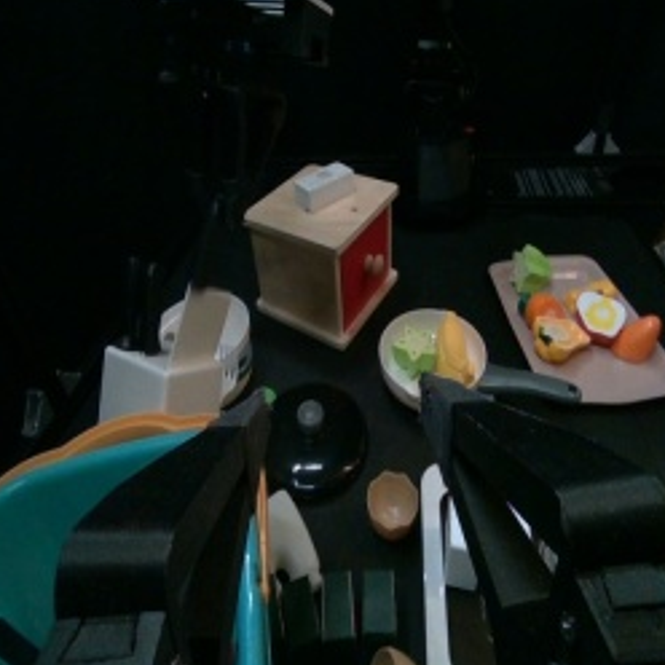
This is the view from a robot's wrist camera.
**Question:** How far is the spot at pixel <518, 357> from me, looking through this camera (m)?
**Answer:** Close to 0.433 meters.

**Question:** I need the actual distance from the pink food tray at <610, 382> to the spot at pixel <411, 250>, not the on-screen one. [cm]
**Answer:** Straight line: 27.1 centimeters.

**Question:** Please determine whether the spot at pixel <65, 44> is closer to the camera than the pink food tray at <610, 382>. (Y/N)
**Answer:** N.

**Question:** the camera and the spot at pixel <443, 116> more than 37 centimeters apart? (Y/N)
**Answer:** Y.

